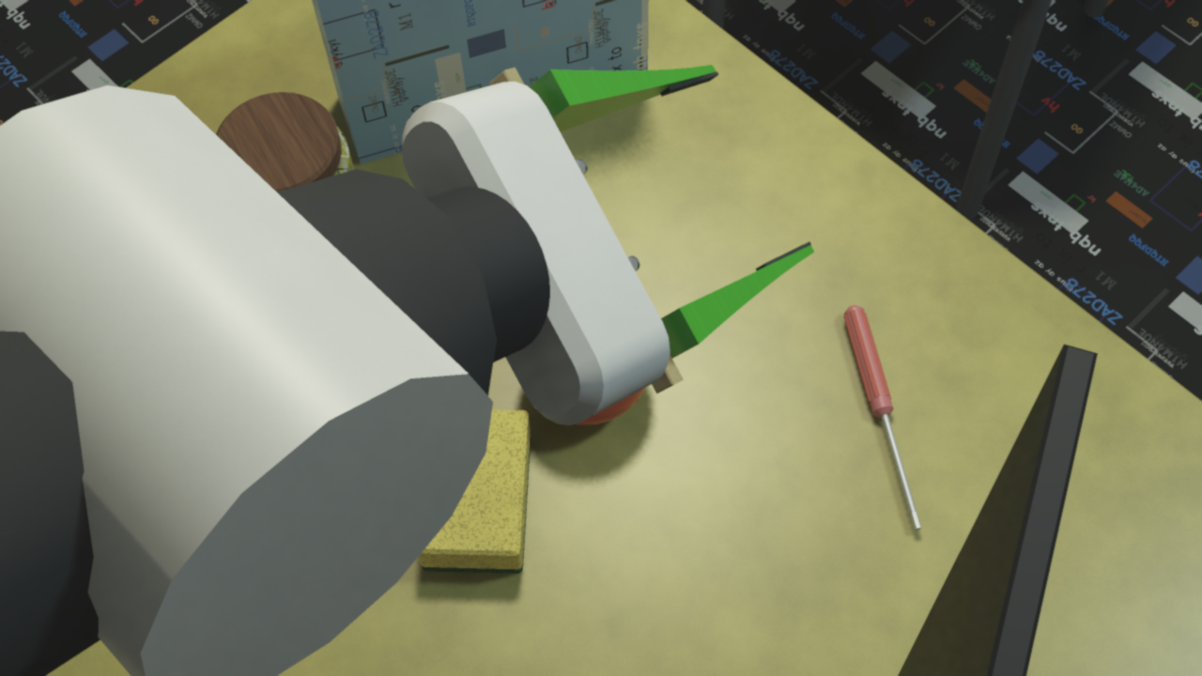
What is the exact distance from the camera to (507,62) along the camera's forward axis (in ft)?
3.225

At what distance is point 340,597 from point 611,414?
0.507 metres

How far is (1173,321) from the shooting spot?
6.343ft

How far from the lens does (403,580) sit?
887 millimetres

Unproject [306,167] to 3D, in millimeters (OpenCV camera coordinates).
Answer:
(-155, -90, 842)

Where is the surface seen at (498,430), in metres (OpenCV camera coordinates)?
(-0.058, 0.052, 0.896)

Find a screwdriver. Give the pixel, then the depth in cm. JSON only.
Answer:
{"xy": [876, 389], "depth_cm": 92.3}

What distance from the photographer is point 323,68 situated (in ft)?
3.471

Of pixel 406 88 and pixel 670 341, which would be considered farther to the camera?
pixel 406 88

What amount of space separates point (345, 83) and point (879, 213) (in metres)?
0.337

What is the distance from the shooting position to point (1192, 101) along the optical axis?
208.7 cm

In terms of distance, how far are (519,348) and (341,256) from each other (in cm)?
9.5

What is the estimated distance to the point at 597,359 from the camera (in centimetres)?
46.0

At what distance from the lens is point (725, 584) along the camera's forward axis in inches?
34.74

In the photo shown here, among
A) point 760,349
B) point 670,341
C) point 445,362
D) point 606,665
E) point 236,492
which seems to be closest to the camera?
point 236,492

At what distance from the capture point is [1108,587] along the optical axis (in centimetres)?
87.7

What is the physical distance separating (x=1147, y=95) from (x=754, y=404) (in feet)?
4.479

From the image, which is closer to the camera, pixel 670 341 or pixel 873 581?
pixel 670 341
